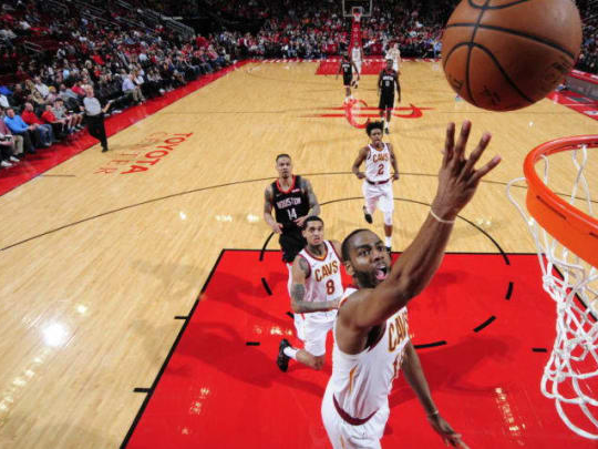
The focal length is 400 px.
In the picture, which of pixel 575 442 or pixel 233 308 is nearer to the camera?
pixel 575 442

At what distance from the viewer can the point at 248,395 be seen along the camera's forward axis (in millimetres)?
3388

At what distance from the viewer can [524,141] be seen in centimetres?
922

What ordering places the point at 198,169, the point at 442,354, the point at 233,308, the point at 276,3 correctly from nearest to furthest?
the point at 442,354
the point at 233,308
the point at 198,169
the point at 276,3

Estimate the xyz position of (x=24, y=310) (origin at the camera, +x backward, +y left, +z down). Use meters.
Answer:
(-4.69, 3.03, 0.96)

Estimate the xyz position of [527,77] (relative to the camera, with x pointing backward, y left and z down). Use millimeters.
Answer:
(-1673, -1014, -653)

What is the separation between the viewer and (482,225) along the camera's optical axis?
5703mm

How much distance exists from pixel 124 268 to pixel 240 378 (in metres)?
2.58

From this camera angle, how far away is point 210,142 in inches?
396

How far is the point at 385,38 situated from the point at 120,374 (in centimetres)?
2733

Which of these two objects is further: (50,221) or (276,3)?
(276,3)

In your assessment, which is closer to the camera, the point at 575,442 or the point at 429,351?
the point at 575,442

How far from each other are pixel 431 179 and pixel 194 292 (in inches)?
191

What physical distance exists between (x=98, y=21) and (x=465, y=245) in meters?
24.1

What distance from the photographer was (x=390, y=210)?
5.20 meters

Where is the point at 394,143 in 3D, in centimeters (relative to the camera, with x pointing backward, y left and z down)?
(-933, -231, -194)

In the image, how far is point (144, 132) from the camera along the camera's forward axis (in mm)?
11174

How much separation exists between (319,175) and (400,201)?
1.81 m

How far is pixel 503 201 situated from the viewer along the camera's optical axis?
6.38 metres

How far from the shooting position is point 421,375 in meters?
2.19

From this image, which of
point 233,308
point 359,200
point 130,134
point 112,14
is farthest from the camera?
point 112,14

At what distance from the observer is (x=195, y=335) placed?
4086 millimetres

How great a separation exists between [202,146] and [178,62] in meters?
10.3
